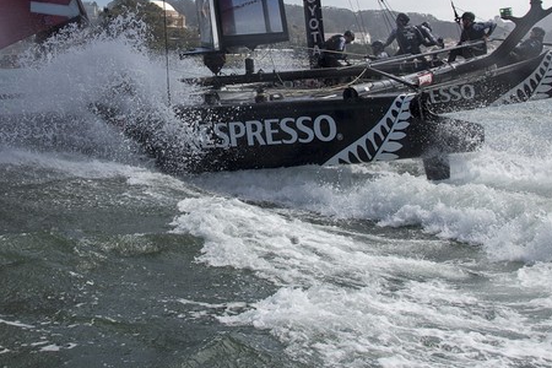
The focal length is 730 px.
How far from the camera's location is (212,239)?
4.92 m

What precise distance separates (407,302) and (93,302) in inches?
62.1

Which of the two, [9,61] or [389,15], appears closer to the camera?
[9,61]

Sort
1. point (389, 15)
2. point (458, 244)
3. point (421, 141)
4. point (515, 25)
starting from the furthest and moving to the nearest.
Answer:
point (389, 15)
point (515, 25)
point (421, 141)
point (458, 244)

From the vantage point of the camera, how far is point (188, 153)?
767 centimetres

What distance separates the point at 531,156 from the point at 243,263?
4.71 meters

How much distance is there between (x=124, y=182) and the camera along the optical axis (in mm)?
6986

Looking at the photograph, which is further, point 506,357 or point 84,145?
point 84,145

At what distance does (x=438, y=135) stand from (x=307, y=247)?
9.24 feet

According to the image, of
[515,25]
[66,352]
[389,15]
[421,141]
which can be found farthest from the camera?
[389,15]

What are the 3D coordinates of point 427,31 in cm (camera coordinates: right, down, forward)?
(233, -235, 1115)

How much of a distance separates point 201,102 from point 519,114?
893 centimetres

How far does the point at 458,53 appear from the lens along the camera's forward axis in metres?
9.77

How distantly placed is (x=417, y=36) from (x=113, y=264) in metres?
7.80

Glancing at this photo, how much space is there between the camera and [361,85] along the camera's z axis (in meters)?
8.11

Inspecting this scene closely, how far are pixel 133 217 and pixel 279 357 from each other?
2820mm

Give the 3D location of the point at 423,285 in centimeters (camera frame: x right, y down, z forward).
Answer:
(84, 57, 413)

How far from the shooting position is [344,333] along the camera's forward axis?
3239 mm

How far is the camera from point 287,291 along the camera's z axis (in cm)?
378

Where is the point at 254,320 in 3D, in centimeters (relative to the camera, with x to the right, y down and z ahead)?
(-10, 63, 339)

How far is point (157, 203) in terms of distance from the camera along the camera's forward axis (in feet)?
20.1

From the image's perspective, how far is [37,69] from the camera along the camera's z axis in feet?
29.5

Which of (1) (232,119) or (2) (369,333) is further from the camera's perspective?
(1) (232,119)
